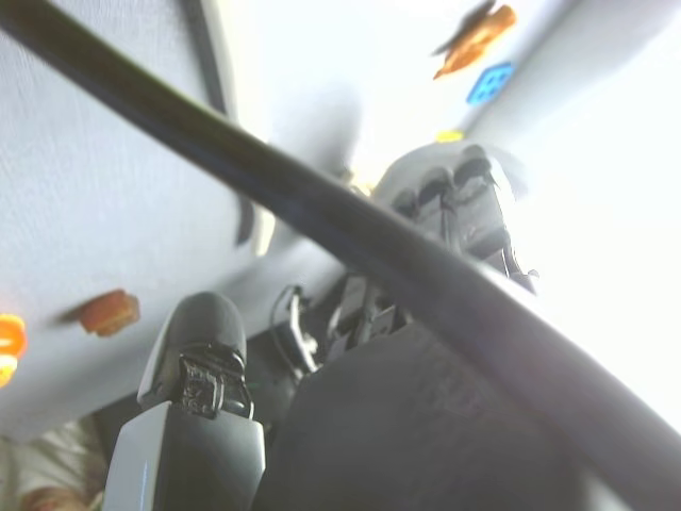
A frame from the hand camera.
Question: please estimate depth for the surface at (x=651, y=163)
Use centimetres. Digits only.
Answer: 39

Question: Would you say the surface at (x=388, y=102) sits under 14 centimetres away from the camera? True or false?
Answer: false

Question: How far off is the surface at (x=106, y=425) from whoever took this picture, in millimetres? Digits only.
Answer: 637

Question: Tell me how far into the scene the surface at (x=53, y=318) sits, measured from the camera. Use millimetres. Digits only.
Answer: 306

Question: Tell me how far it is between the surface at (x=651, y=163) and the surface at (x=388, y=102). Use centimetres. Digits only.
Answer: 32

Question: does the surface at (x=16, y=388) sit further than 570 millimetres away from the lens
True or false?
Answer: false

